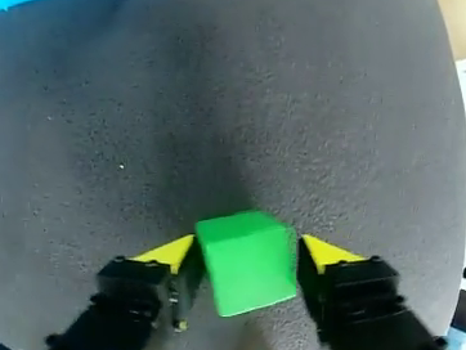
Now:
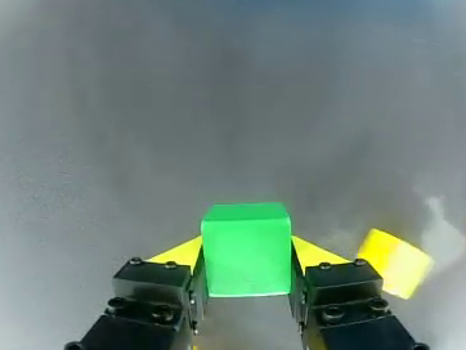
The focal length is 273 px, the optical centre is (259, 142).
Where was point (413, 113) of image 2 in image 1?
[37, 254]
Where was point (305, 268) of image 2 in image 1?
on the gripper
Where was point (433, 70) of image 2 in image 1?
[69, 181]
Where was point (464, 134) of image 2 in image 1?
hidden
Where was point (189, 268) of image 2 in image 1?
on the gripper
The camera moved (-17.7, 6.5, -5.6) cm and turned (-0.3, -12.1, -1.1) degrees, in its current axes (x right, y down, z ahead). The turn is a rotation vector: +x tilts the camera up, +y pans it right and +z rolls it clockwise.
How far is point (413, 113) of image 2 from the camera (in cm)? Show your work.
Same point in image 1: (37, 254)
Lens distortion: too large to triangulate
Depth by eye ≈ 15.5 cm
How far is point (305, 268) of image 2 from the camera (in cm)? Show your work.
Same point in image 1: it moves with the camera, so can't triangulate
Depth by eye ≈ 8.3 cm
